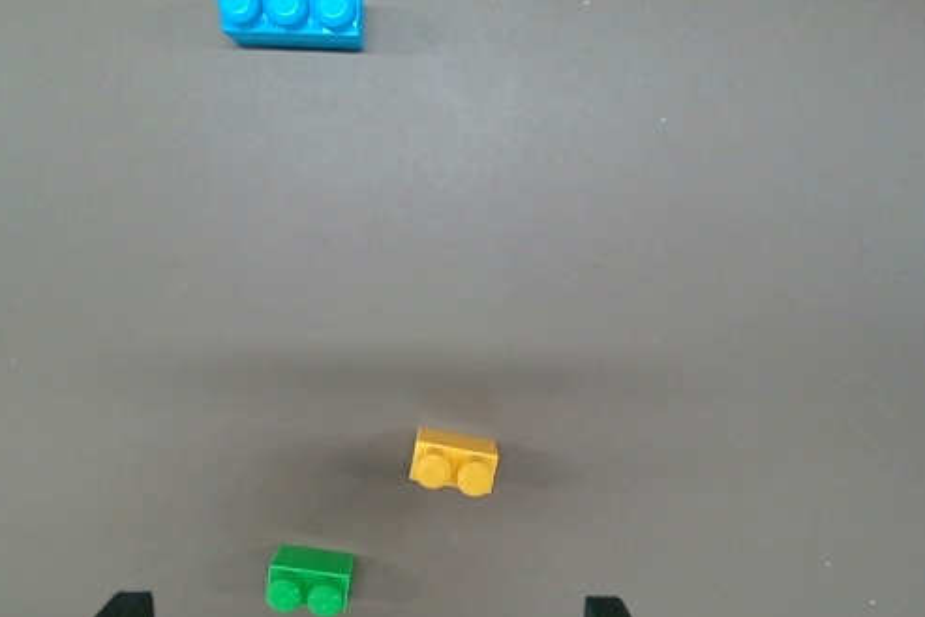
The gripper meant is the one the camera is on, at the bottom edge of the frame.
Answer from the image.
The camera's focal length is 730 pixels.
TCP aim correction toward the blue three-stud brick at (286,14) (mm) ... 78 to the left; 247 up
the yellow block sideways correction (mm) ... 31 to the right
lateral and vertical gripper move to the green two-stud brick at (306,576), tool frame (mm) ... 76 to the left; 156 down
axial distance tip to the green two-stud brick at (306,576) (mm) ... 379
